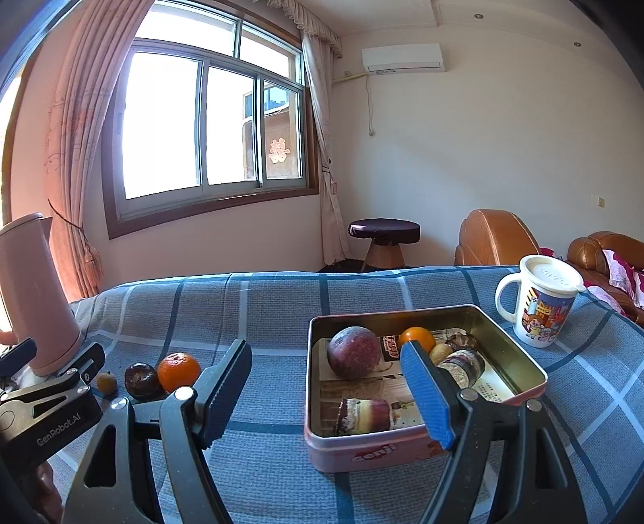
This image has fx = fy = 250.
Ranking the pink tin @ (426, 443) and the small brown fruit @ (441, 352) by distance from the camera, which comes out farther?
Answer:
small brown fruit
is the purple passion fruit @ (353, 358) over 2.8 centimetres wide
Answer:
Yes.
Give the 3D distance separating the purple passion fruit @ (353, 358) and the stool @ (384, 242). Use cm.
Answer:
182.7
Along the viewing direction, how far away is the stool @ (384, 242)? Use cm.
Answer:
194.2
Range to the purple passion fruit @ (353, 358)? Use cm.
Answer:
20.9
